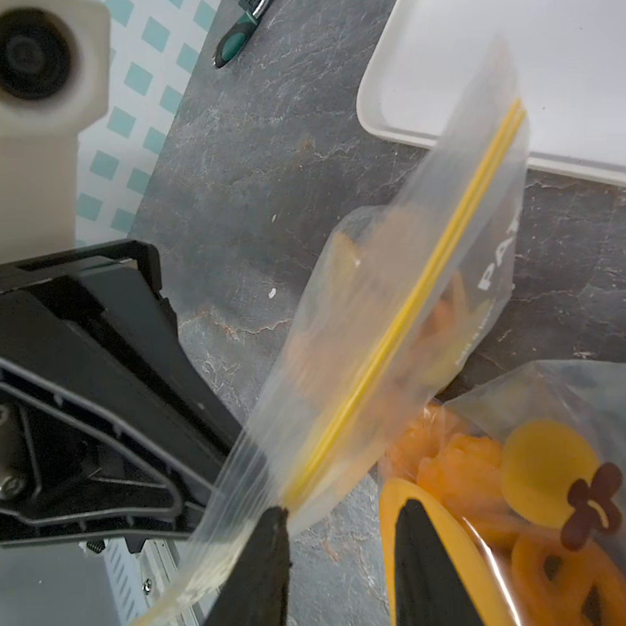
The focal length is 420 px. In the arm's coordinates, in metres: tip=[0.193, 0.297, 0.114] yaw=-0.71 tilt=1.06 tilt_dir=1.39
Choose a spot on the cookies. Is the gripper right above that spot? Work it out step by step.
Cookies: pixel (568, 592)
Going straight down, the gripper lands at: (478, 523)
Offset right in the image ≈ 0.024 m
Offset up in the image ≈ -0.016 m
Image right, in the arm's axes = (cos(yaw), sin(yaw)) = (cos(-0.71), sin(-0.71)) = (0.758, -0.652)
Image up, in the arm's axes = (-sin(yaw), cos(yaw)) = (0.652, 0.758)
Move = offset right × image right + offset up × image up = 0.024 × (0.758, -0.652) + (-0.016) × (0.652, 0.758) = (0.008, -0.028) m
New position = tip + move = (0.193, 0.297) + (0.008, -0.028) = (0.201, 0.269) m
Distance to move = √(0.008² + (-0.028)²) = 0.029 m
Lined up (within 0.02 m)? 0.029 ≥ 0.02, so no
